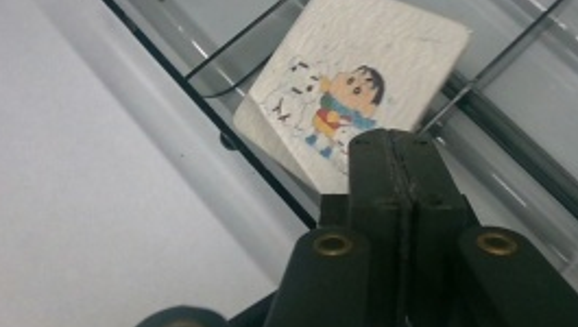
Prompt: Tell me the distance between the small square card near (354, 81) and the surface at (227, 168). (in inches)
Response: Approx. 2.2in

Prompt: Straight-line distance, the surface at (38, 164) to the surface at (66, 68) in inches?
Response: Approx. 1.4in

Prompt: is the surface at (107, 16) behind the surface at (502, 190) depth-wise
Response: Yes

Prompt: Using depth, how far is the surface at (127, 245) from the surface at (107, 16) in inches?
Response: Approx. 3.3in

Prompt: Along the viewing direction, how far away is the small square card near (354, 81) in inches?
Response: Approx. 5.1in

Prompt: Check whether the distance from the camera to the surface at (576, 110) exceeds 3.6in.
Response: Yes

Prompt: Tell me the distance between the surface at (576, 110) and the surface at (502, 190). (in inches)
Response: Approx. 1.5in

Prompt: depth of the surface at (127, 245)
(in inches)
Response: Approx. 6.4in

